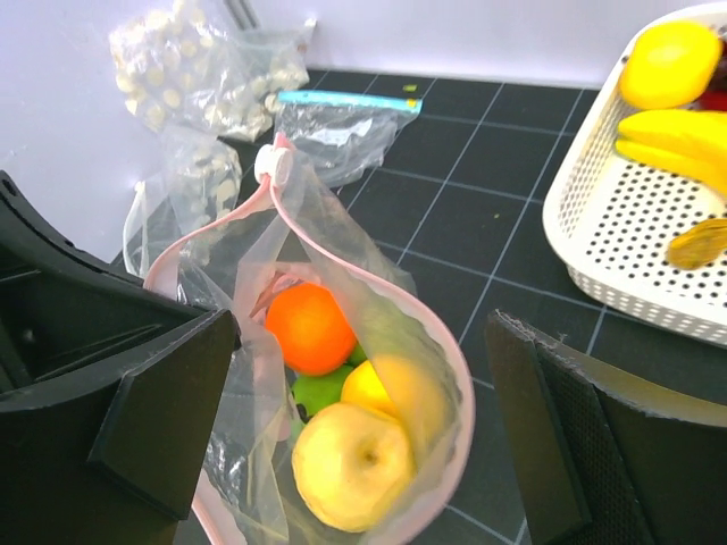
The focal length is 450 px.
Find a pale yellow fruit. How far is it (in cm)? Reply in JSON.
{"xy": [350, 466], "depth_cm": 24.1}
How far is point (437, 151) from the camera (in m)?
0.582
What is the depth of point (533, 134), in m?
0.547
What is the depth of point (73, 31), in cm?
59.5
